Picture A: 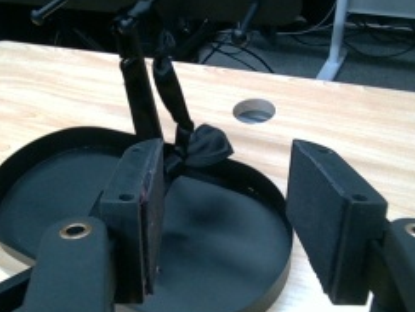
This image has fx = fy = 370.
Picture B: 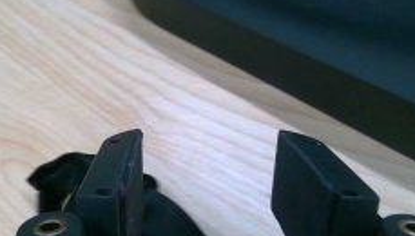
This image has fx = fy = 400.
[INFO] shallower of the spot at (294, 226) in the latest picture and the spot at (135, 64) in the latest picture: The spot at (294, 226) in the latest picture.
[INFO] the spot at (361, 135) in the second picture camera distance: 6.8 inches.
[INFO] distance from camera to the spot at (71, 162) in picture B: 6.3 inches.
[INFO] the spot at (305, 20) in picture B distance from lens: 8.5 inches.
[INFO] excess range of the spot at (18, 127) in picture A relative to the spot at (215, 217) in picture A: 5.7 inches.
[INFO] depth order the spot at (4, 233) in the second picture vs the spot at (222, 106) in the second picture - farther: The spot at (222, 106) in the second picture.
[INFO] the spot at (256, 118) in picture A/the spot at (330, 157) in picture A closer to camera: The spot at (330, 157) in picture A.
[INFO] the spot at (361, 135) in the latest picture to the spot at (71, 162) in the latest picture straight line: 4.9 inches.
